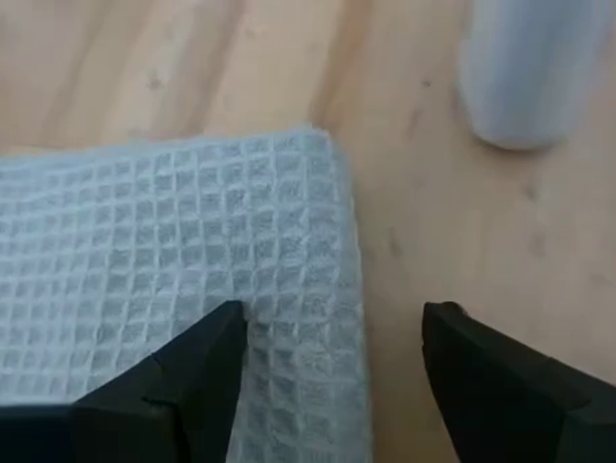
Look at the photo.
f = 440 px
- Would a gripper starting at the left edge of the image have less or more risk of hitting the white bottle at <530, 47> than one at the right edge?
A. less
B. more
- A.
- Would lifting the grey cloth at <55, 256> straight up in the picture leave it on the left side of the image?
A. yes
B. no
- A.
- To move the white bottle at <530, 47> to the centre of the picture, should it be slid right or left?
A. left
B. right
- A.
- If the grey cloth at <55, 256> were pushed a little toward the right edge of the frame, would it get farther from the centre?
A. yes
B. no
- B.
